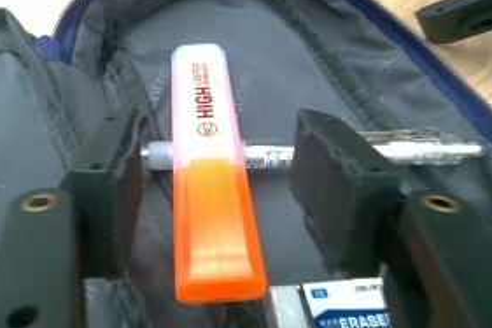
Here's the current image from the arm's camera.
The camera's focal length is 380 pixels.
The orange highlighter has a width of two centimetres.
In camera coordinates, the orange highlighter has a depth of ten centimetres.
